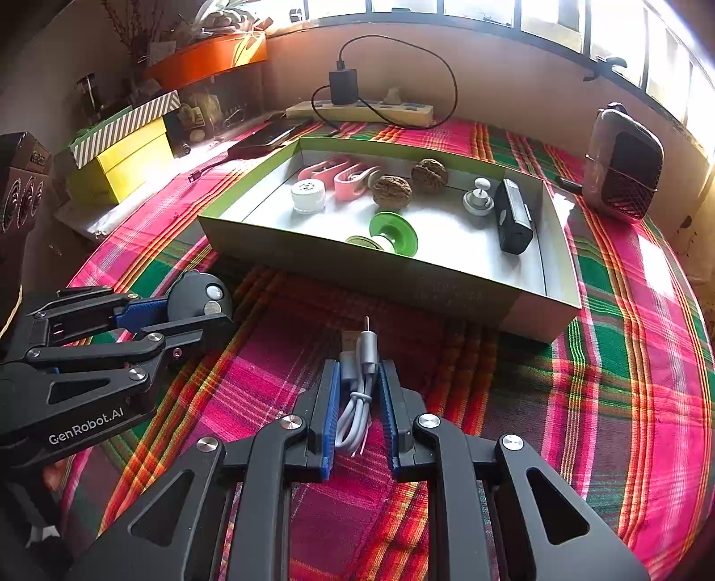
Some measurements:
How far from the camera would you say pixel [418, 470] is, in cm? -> 6.5 centimetres.
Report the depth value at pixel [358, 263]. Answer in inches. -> 5.5 inches.
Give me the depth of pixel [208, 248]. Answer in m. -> 0.197 metres.
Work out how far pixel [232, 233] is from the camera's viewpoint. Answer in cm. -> 16.1 centimetres.
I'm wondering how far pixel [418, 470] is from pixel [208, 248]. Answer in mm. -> 210 millimetres.
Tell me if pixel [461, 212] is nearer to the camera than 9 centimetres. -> No.
